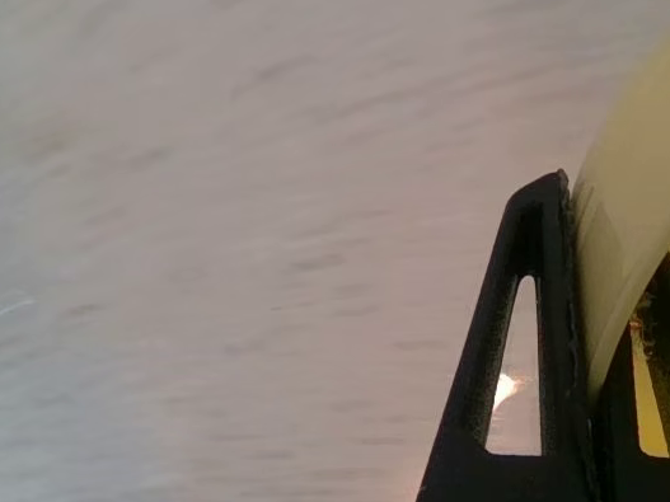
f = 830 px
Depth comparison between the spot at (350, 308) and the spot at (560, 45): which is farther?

The spot at (350, 308).

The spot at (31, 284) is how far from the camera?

171mm.

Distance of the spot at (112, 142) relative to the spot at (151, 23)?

24mm.

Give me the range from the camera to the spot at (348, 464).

191mm.

